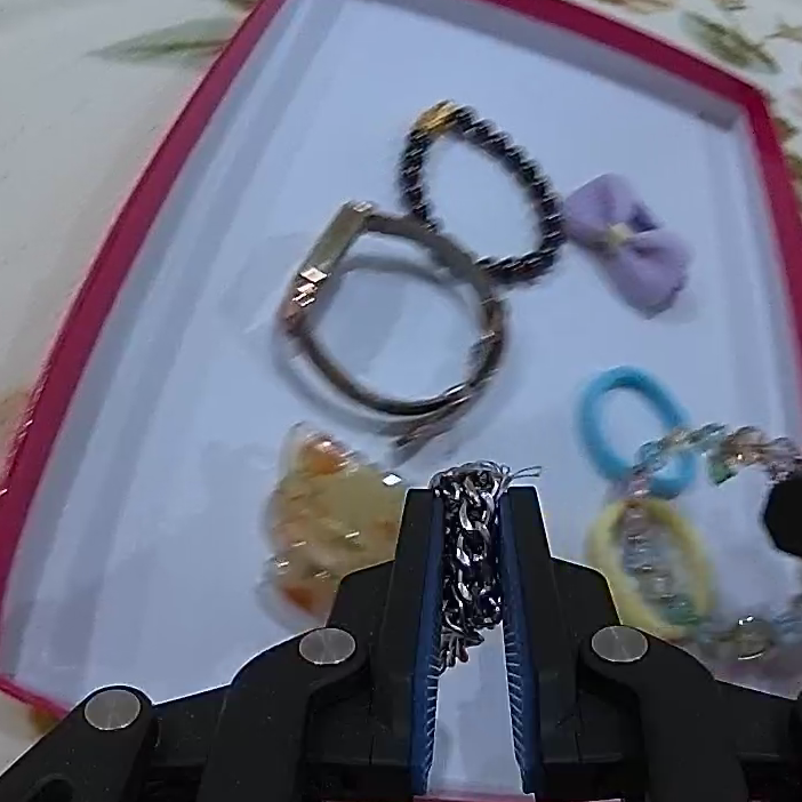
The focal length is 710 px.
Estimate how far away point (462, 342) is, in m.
0.200
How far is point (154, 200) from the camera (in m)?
0.171
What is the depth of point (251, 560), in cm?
15.0
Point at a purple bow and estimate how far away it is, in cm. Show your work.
Location: (646, 263)
Endpoints: (577, 190), (677, 294)
Apparent size = √((677 - 577)² + (294 - 190)²) = 144 px
Real size ≈ 4.9 cm
Distance from the camera = focal length × real size / apparent size = 710 × 4.9 / 144 = 24.2 cm
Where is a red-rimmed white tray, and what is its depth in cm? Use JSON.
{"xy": [126, 551], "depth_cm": 14.2}
